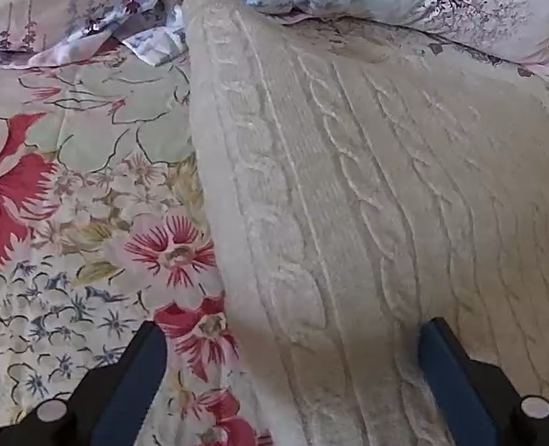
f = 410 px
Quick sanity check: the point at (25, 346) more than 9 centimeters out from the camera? yes
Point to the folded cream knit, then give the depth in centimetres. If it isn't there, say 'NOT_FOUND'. (364, 201), 14.8 centimeters
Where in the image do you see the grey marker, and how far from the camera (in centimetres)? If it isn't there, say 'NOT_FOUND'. NOT_FOUND
